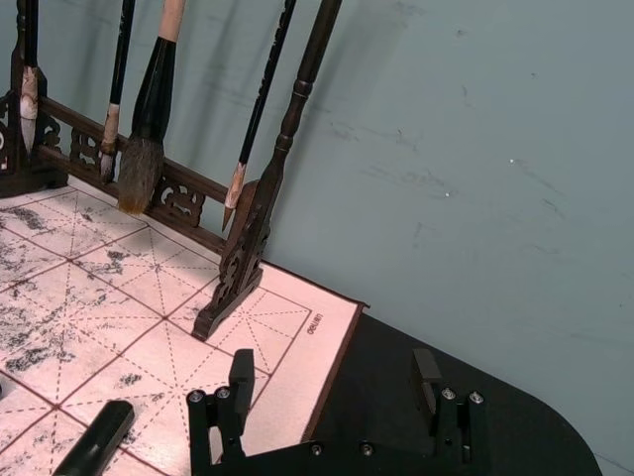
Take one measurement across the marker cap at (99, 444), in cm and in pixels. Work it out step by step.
Real size ~ 1.9 cm
Endpoints: (83, 433), (113, 455)
Size in the image = sqrt((113 - 83)**2 + (455 - 433)**2) = 37 px
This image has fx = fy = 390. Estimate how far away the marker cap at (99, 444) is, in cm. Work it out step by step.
Distance = focal length * real size / size in the image = 390 * 1.9 / 37 = 20.0 cm
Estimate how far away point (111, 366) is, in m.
0.26
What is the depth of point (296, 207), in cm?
41.8
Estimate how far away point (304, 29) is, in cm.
35.5
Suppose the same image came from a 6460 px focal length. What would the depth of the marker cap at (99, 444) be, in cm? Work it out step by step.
Distance = focal length * real size / size in the image = 6460 * 1.9 / 37 = 331.7 cm
